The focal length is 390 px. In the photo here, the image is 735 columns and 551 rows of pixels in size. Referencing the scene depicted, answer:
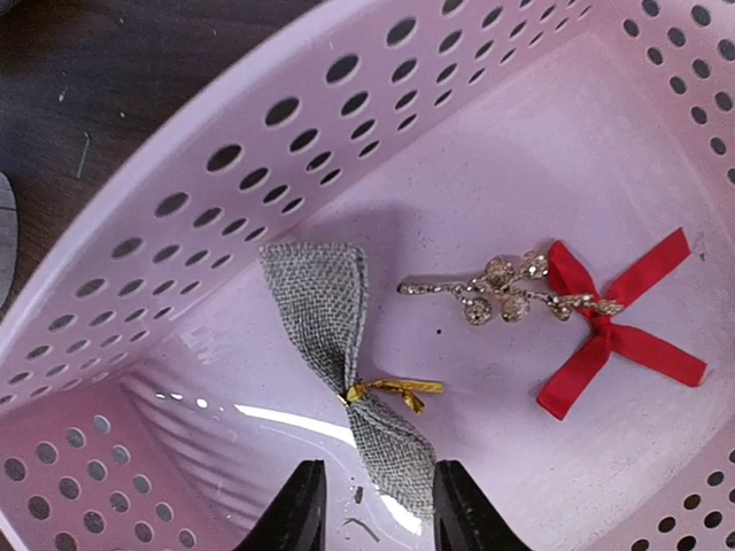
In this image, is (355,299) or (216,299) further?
(216,299)

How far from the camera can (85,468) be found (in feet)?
0.34

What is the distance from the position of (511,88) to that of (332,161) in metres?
0.08

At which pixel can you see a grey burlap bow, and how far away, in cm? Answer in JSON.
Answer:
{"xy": [327, 304], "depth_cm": 11.8}

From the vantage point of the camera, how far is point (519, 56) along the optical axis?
0.12 meters

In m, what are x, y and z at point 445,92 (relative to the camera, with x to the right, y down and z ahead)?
(0.023, -0.057, 0.113)

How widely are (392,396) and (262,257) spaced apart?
68mm

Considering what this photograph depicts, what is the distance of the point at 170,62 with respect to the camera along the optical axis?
5.78 inches

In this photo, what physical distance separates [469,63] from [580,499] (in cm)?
17.2

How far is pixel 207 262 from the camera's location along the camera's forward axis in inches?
4.41

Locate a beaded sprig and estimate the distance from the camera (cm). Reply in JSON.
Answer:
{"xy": [505, 287], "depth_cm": 12.9}

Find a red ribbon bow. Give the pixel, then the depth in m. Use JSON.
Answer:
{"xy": [609, 333], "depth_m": 0.128}

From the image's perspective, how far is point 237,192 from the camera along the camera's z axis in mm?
88

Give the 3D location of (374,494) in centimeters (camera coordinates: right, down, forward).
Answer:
(0.1, 8.7, 13.7)

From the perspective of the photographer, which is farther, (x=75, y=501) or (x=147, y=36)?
(x=147, y=36)

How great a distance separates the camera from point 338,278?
0.382 ft

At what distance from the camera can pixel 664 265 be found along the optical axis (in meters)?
0.13

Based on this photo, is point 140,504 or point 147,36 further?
point 147,36

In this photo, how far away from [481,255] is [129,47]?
197mm

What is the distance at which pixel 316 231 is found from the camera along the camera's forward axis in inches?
5.47
